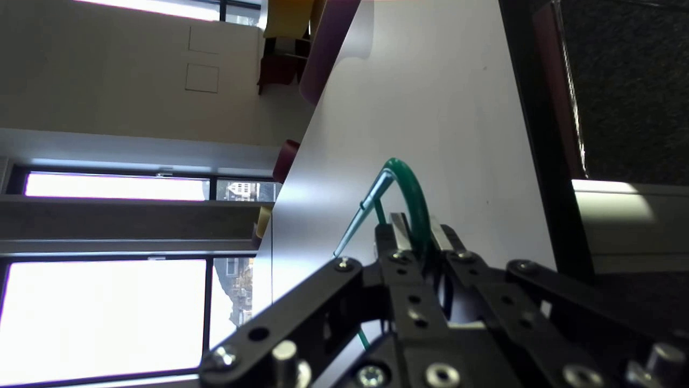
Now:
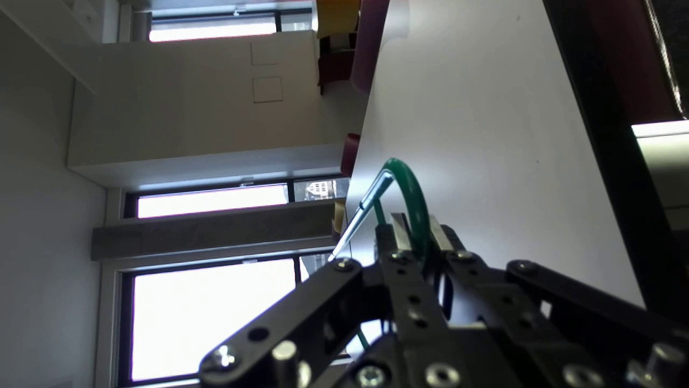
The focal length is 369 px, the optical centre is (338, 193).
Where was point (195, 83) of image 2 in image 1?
[120, 57]
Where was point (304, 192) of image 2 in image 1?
[225, 191]
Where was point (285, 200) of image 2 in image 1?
[204, 197]
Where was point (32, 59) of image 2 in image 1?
out of view
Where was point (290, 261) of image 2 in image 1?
[203, 262]
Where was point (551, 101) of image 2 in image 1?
[507, 149]
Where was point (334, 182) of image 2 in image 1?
[257, 184]
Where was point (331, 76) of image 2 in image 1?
[273, 78]
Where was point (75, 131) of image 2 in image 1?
out of view
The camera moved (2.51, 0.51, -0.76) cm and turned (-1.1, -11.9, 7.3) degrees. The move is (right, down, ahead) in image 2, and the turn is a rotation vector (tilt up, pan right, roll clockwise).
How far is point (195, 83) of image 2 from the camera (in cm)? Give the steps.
In image 1: (120, 57)
Lens distortion: small
Without the rotation = (120, 57) rotated by (1.1, 11.9, -7.3) degrees = (198, 84)
Shift in x = 198 - 195 = 3 px, too small to triangulate
Depth ≈ 321.3 cm
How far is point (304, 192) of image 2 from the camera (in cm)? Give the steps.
In image 1: (225, 191)
Lens distortion: small
Without the rotation = (225, 191) rotated by (1.1, 11.9, -7.3) degrees = (305, 193)
Shift in x = 305 - 304 = 1 px, too small to triangulate
Depth ≈ 384.8 cm
